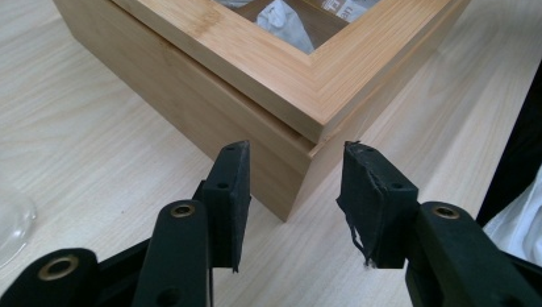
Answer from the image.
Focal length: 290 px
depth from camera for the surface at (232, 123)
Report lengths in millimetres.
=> 132
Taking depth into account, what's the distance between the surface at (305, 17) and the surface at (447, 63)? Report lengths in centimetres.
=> 17.1
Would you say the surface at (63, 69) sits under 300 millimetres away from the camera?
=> yes
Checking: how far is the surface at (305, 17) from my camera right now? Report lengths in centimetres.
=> 16.2
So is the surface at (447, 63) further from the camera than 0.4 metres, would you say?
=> no
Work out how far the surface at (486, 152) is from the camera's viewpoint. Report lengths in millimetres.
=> 207
